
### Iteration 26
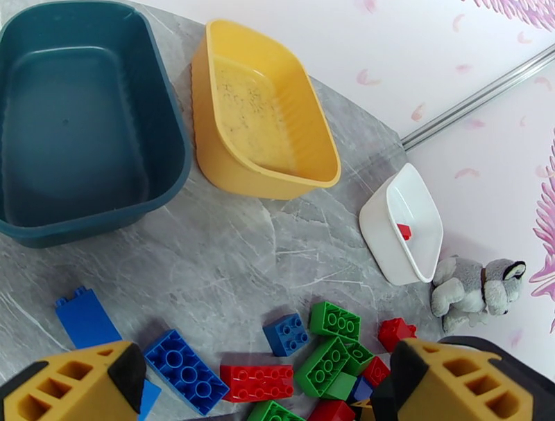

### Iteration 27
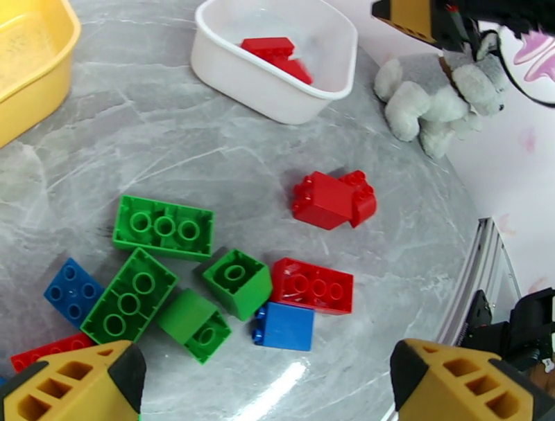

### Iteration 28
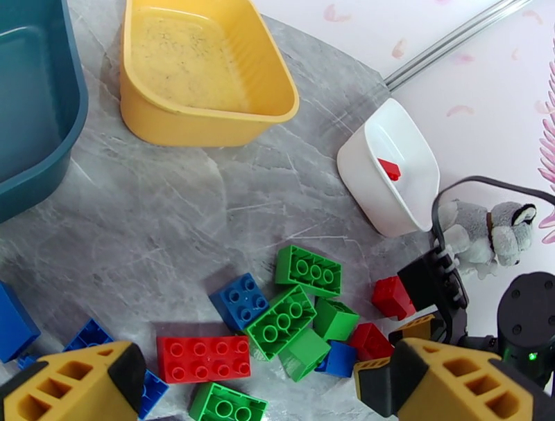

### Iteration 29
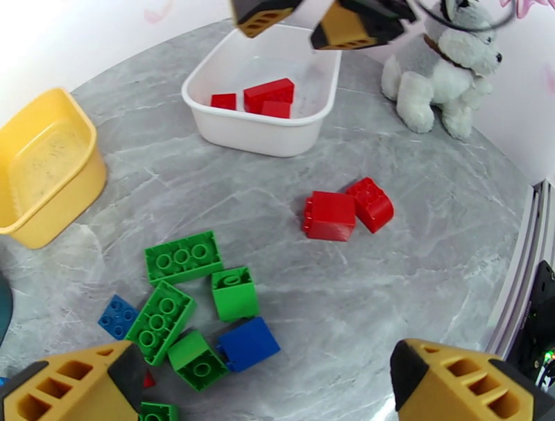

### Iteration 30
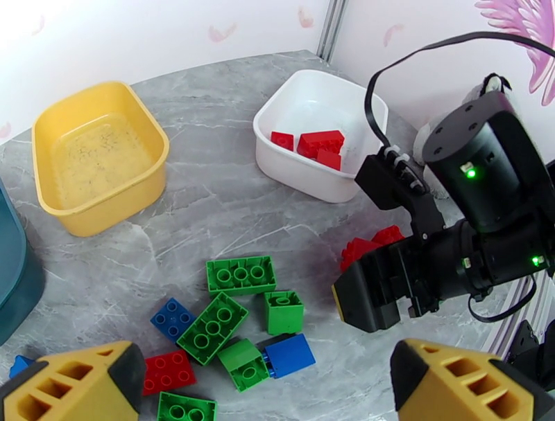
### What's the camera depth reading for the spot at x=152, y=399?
0.203 metres.

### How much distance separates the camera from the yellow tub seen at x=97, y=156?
0.349 metres.

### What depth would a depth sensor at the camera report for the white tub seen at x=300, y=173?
0.329 metres.

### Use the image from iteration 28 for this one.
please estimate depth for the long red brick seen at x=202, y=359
0.172 metres.

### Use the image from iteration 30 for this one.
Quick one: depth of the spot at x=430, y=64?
0.476 metres.

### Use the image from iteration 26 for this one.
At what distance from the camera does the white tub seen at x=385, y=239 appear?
0.386 metres.

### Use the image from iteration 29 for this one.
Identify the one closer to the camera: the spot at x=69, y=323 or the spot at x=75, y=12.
The spot at x=69, y=323.

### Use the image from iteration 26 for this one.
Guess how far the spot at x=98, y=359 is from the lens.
0.071 metres.

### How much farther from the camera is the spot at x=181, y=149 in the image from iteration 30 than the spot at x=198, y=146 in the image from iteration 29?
0.058 metres.

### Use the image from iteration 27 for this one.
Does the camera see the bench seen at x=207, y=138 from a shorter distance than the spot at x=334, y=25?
Yes.

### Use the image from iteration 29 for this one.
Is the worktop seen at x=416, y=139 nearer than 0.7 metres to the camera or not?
Yes.

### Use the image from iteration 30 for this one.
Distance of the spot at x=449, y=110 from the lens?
0.491 metres.

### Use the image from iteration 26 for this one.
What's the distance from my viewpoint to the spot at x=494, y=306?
0.412 metres.

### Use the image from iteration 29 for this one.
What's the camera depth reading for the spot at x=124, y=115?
0.358 metres.

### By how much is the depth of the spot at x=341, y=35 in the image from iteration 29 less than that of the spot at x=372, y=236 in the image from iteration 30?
0.152 metres.

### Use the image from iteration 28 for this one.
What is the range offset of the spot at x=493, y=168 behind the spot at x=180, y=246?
0.296 metres.

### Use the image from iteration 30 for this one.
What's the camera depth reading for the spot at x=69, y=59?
0.347 metres.

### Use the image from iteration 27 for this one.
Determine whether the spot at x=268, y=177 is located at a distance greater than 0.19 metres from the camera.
Yes.

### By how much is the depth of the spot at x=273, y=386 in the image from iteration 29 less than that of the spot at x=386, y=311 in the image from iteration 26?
0.195 metres.

